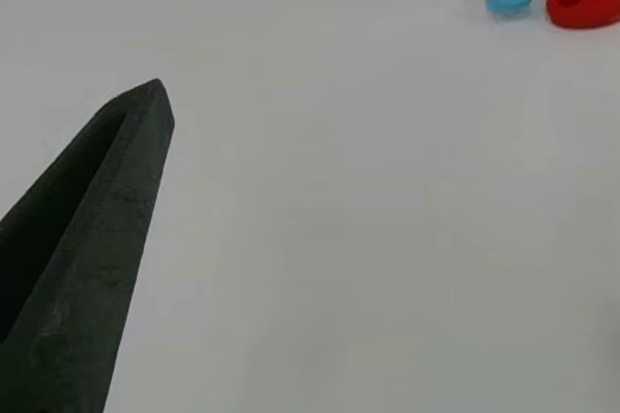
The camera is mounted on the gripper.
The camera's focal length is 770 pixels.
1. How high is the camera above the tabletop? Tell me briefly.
It's 22.0 centimeters up.
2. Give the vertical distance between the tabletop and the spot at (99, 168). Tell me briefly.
Its height is 15.1 centimeters.
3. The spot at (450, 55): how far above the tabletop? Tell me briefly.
Its height is 0.0 centimeters.
